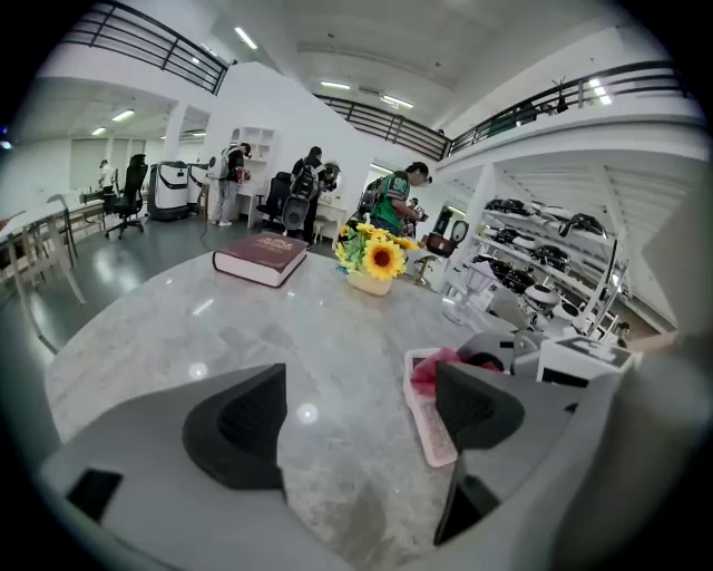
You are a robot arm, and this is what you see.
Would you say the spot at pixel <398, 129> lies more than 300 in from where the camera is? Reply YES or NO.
NO
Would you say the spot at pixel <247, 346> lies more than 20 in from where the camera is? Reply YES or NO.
NO
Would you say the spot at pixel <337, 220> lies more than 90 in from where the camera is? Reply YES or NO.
YES
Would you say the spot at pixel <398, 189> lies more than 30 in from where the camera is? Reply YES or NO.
YES
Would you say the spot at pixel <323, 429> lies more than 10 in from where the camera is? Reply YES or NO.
NO
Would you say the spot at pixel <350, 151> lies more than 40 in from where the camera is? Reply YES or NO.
YES
